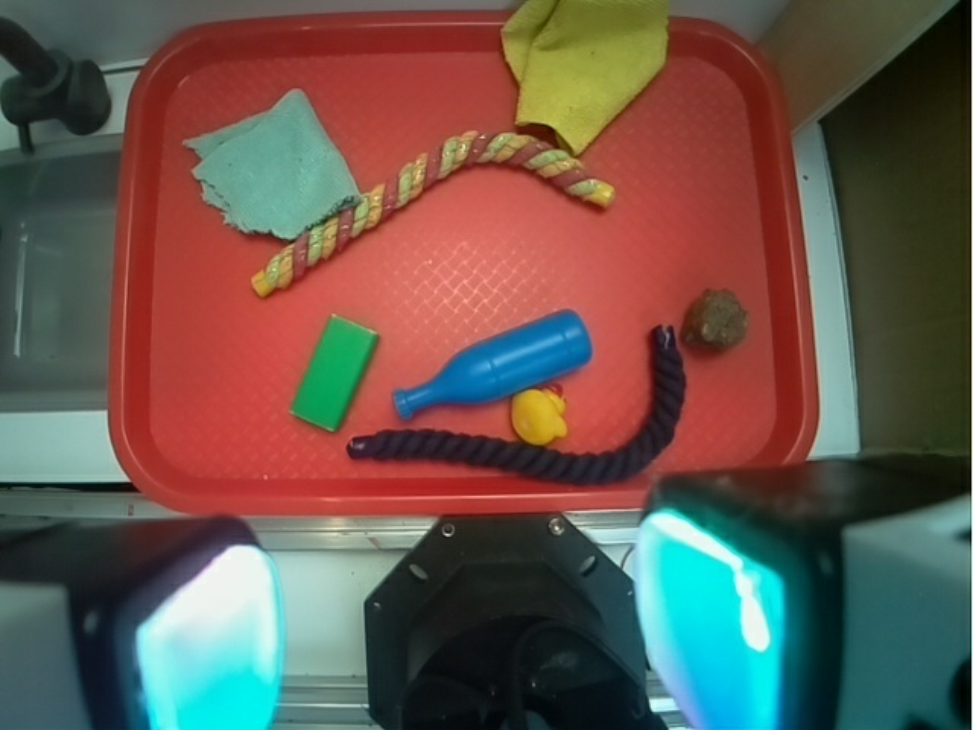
With a horizontal ruler's zero at the left edge of the photo, which has the smaller reading, the yellow duck or the green block at 336,374?
The green block

Would swinging the camera right bring the green block at 336,374 closer to the middle of the image?
No

